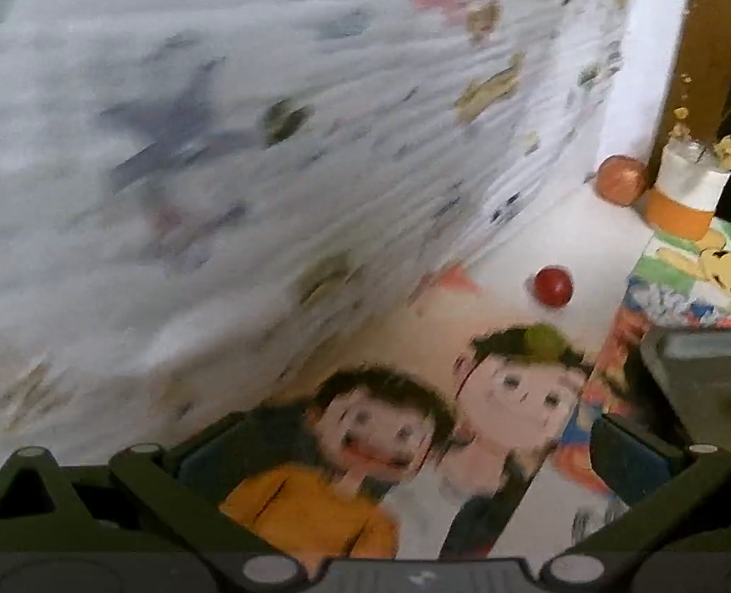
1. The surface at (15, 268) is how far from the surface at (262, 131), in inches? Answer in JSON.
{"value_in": 3.5}
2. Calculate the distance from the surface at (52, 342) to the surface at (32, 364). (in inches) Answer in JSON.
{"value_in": 0.4}
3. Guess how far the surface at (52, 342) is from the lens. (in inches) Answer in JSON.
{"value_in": 5.5}
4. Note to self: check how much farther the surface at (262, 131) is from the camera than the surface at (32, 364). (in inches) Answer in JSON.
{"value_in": 1.2}
